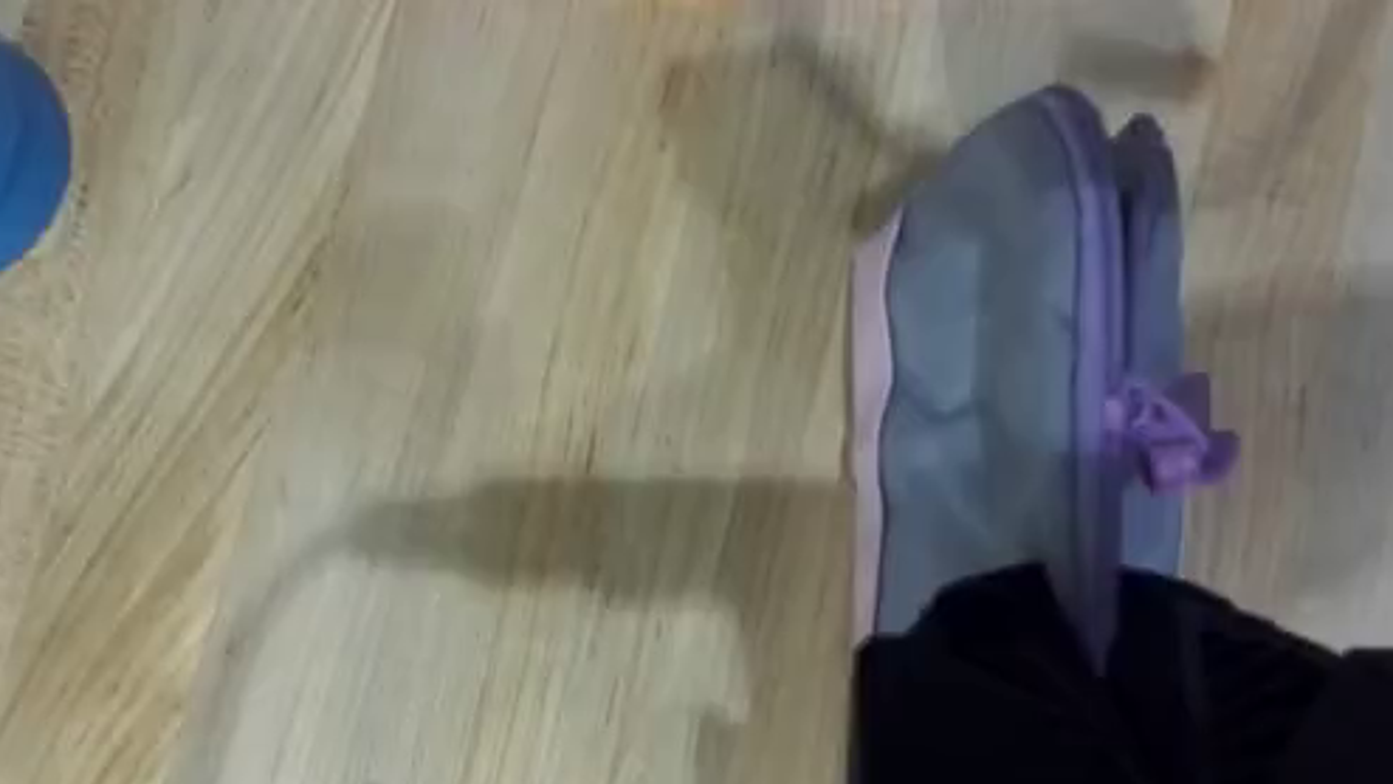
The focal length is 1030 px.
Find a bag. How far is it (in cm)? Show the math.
Location: (1025, 396)
Endpoints: (1044, 91), (1044, 565)
Size in pixels = 565 - 91 = 474 px
Real size ≈ 8.8 cm
Depth = focal length · real size / size in pixels = 1030 · 8.8 / 474 = 19.1 cm
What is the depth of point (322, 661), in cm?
26.6
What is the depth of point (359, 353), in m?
0.273
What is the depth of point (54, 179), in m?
0.266
